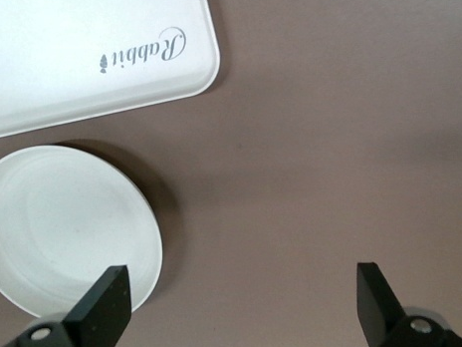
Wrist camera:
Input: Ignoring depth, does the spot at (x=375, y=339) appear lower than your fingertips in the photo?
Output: yes
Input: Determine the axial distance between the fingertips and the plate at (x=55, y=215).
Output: about 232 mm
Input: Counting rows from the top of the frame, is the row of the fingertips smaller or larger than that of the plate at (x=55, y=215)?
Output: larger
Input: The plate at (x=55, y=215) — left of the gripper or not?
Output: yes
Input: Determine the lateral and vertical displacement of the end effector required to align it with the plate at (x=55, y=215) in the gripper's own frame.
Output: left: 210 mm, down: 57 mm
